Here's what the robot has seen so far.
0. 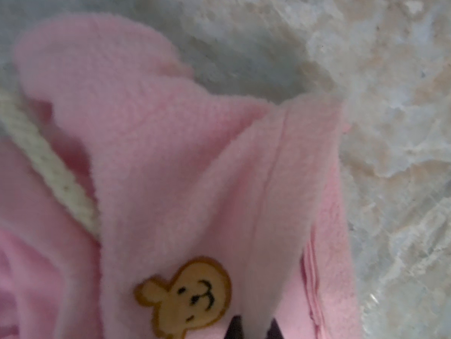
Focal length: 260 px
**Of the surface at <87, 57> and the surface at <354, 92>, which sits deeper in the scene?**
the surface at <354, 92>

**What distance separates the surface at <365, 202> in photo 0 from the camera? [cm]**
about 10.5 centimetres

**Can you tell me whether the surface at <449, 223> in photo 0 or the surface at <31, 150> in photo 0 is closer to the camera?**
the surface at <31, 150> in photo 0

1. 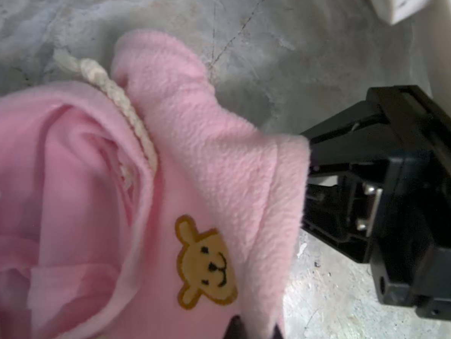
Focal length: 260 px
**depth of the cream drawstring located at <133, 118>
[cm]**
about 11.0 centimetres

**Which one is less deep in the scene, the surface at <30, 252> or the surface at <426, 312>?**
the surface at <426, 312>

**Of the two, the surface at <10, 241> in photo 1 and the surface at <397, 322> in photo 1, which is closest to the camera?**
the surface at <10, 241> in photo 1

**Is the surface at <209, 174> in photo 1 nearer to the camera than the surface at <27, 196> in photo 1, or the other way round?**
the surface at <209, 174> in photo 1

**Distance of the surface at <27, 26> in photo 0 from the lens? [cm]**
about 9.9 centimetres

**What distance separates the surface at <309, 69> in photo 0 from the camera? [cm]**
about 10.2 centimetres

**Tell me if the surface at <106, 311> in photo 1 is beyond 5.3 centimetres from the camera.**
yep

